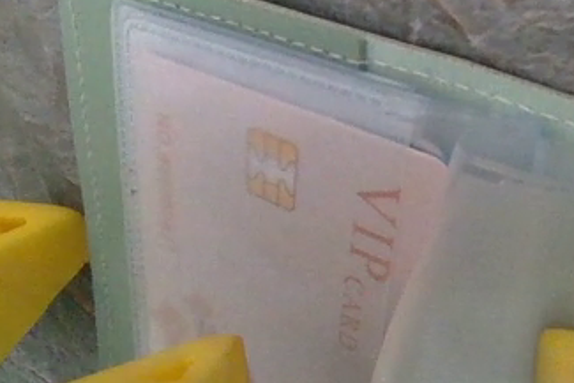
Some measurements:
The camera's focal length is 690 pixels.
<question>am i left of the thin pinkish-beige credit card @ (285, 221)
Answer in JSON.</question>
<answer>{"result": false}</answer>
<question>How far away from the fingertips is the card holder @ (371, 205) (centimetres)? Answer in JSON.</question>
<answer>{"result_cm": 2}</answer>
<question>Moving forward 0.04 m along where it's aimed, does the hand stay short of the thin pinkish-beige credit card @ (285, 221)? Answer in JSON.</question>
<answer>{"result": false}</answer>
